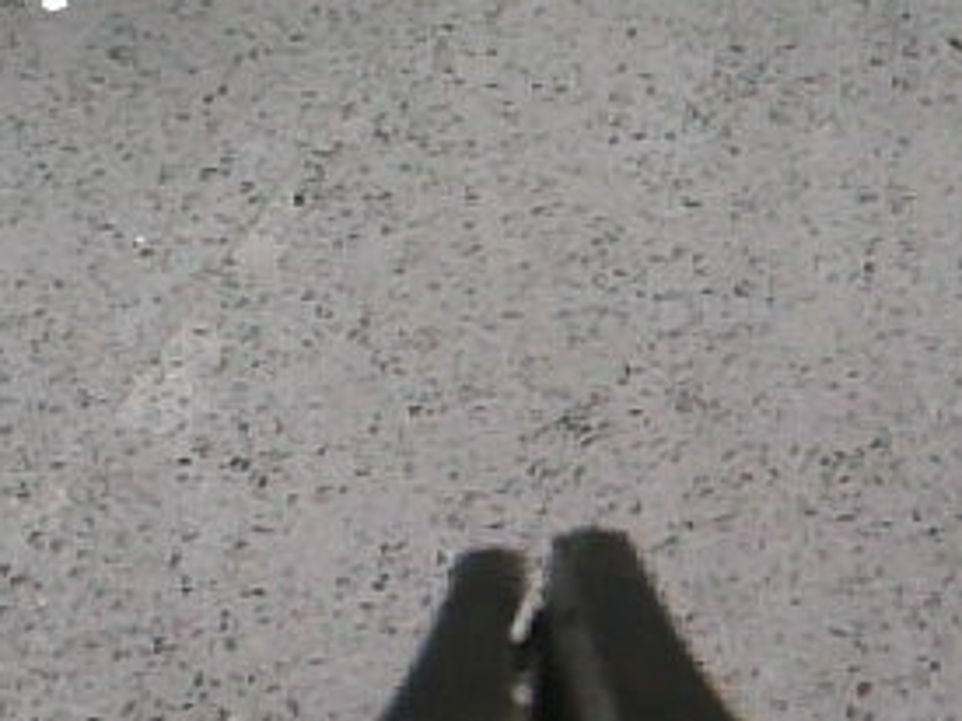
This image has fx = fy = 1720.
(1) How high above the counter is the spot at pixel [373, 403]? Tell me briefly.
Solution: Its height is 0.000 m.
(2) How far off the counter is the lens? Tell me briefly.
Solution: The camera is at 0.277 m.
